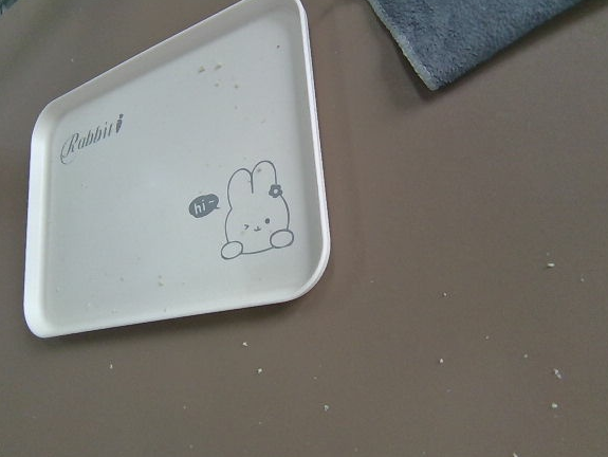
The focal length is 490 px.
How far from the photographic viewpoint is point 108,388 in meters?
0.380

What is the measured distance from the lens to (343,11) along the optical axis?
0.326 m

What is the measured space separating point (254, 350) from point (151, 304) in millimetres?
100

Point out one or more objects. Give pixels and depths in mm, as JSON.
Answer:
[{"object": "tray", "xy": [163, 189], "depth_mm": 384}]

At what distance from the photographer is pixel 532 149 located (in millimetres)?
251

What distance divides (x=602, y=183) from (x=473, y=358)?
0.344 ft

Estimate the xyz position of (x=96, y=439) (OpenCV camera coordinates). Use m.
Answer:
(-0.161, 0.164, 0.378)

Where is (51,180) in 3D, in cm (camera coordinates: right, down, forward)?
(-24.1, -4.6, 46.5)

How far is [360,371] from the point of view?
0.278 meters

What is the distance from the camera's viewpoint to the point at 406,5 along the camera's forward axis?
0.957 ft

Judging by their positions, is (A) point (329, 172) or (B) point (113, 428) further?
(B) point (113, 428)

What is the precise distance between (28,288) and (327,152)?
307mm

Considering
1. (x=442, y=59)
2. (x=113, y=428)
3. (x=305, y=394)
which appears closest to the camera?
(x=442, y=59)

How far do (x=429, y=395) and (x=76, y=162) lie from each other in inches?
14.43

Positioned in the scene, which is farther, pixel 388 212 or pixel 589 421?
pixel 388 212

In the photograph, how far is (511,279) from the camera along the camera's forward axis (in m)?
0.246

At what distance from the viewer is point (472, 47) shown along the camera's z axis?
10.41 inches

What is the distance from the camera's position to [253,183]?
33.8 centimetres
